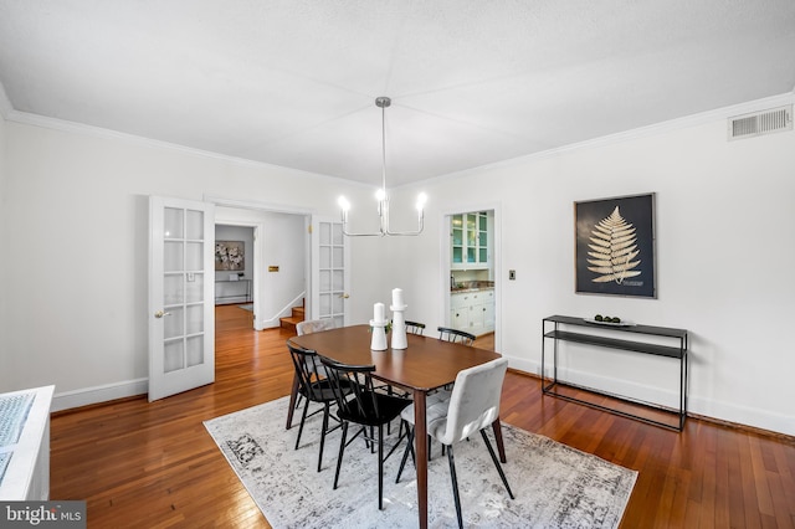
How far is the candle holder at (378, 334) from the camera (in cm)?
252.5
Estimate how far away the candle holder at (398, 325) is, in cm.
257.6
